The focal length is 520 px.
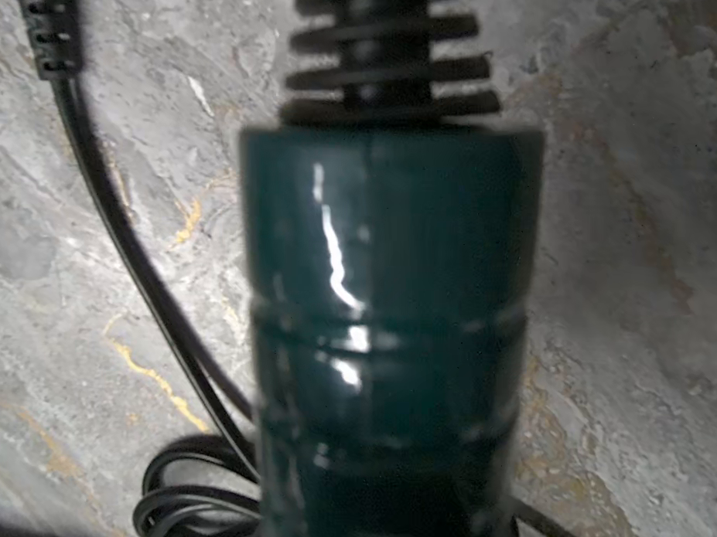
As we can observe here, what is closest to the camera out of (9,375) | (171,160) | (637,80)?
(637,80)

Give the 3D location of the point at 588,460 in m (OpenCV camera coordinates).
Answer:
(0.071, 0.054, 0.157)

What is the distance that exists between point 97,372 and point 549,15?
0.169m

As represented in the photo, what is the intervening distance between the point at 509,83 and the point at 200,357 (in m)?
0.120

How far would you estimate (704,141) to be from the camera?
0.134 m

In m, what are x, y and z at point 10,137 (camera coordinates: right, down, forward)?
(-0.104, -0.037, 0.161)

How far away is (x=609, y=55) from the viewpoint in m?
0.132

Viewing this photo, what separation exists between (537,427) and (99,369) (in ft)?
0.459

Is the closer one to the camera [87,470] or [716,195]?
[716,195]

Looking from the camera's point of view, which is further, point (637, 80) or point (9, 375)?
point (9, 375)

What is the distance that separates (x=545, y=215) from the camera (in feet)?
0.472

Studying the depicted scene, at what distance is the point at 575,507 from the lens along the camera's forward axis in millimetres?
161

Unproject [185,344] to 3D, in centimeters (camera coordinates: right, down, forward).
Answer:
(-5.4, 2.2, 16.8)

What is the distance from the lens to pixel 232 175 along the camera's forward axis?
0.154 metres

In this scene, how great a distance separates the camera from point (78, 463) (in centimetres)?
18.3

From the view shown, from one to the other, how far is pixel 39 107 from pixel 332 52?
5.46 inches

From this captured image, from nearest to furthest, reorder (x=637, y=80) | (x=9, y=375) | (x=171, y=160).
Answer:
(x=637, y=80) → (x=171, y=160) → (x=9, y=375)

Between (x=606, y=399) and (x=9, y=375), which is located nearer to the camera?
(x=606, y=399)

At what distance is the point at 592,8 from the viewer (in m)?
0.131

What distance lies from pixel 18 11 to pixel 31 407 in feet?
0.381

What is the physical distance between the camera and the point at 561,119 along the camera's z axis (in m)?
0.138

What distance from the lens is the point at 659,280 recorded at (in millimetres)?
143
